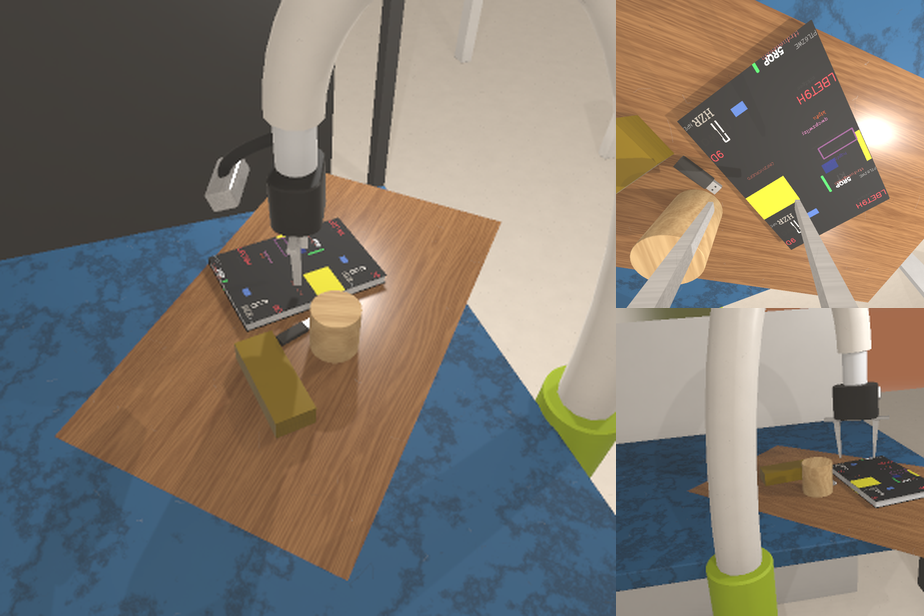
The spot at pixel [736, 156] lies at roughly 14.4 cm from the camera.
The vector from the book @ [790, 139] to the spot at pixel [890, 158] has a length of 12.2 cm.
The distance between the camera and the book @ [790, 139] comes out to 14.1 cm.
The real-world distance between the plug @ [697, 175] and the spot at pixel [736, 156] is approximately 4.9 cm.
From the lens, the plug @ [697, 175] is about 15.5 cm away.
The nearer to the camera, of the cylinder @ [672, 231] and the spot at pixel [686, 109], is the cylinder @ [672, 231].
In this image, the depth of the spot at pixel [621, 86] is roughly 13.0 cm.
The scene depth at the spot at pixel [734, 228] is 19.2 cm.
